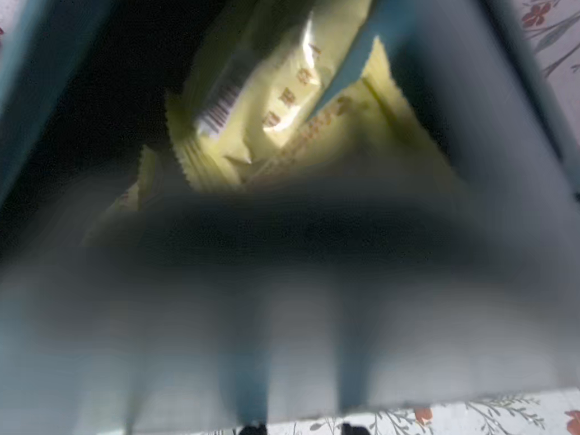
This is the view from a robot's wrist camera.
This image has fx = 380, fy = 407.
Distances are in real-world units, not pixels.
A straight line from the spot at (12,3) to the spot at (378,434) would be 0.613 m long.
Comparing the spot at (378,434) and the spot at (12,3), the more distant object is the spot at (12,3).
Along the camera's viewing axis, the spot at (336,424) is 0.258 m out.
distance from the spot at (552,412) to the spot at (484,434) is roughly 0.036 m
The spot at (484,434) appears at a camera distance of 0.191 m.
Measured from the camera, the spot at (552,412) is 0.173 m away.
